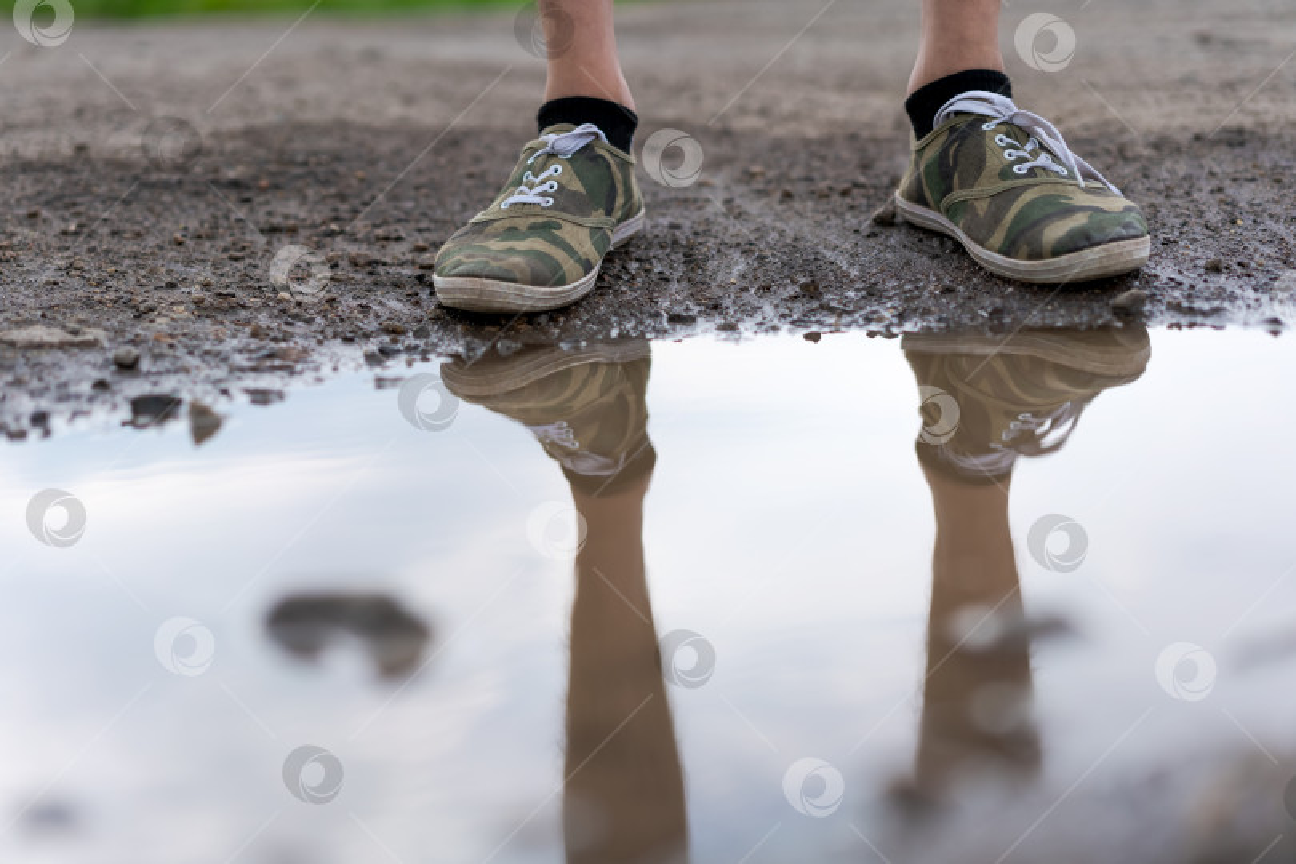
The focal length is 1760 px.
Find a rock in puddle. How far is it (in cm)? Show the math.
Position in the image: (351, 621)
Edge pixels: (269, 616), (429, 639)
Size in pixels = √((429 − 269)² + (639 − 616)²) = 162 px
Physical size ≈ 7.9 cm
Distance = focal length × physical size / size in pixels = 1760 × 7.9 / 162 = 85.8 cm
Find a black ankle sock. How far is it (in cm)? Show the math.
Position in the image: (949, 92)
Edge pixels: (906, 112), (1002, 72)
Size in pixels = √((1002 − 906)² + (112 − 72)²) = 104 px
Physical size ≈ 7.6 cm
Distance = focal length × physical size / size in pixels = 1760 × 7.6 / 104 = 128.6 cm
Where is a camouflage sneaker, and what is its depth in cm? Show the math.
Position in the image: (1018, 196)
Edge pixels: (916, 141), (1143, 263)
Size in pixels = √((1143 − 916)² + (263 − 141)²) = 258 px
Physical size ≈ 17.9 cm
Distance = focal length × physical size / size in pixels = 1760 × 17.9 / 258 = 122.1 cm
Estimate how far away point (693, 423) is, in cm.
103.9
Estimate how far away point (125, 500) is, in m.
0.967
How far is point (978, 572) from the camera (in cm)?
88.2
